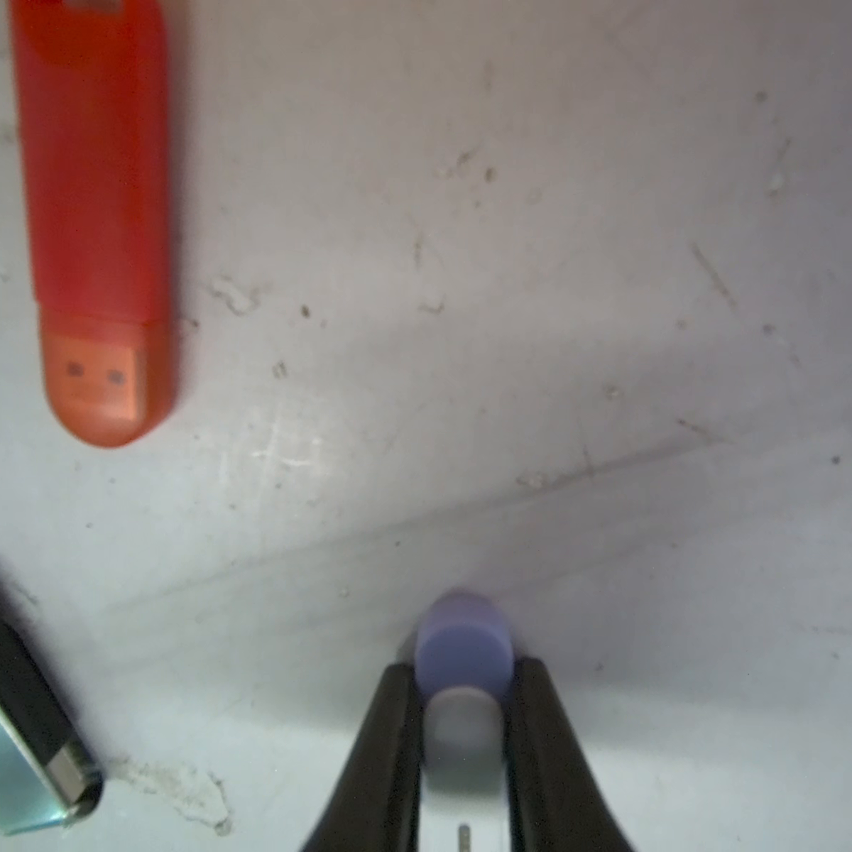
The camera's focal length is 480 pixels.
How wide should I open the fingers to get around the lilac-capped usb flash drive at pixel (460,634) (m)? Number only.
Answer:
0.018
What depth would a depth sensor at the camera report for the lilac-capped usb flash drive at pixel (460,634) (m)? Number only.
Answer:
0.084
